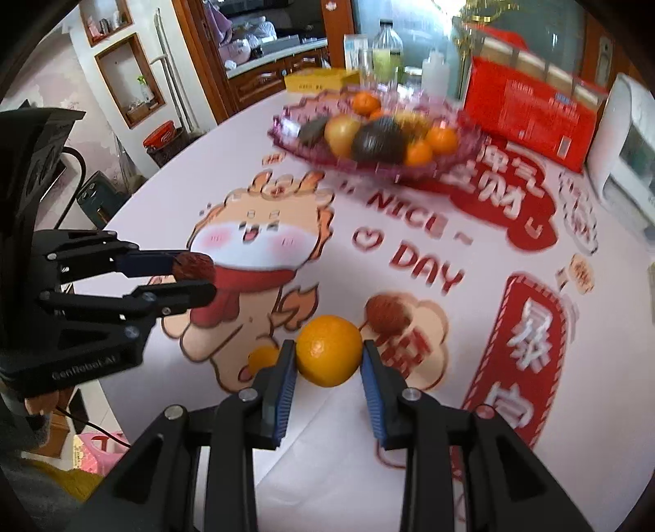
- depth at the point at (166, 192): 35.8 cm
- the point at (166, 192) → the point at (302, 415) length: 42.0 cm
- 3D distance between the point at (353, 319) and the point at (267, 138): 36.8 cm
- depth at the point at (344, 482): 14.4 cm
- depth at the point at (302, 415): 17.5 cm
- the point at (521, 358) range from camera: 16.7 cm
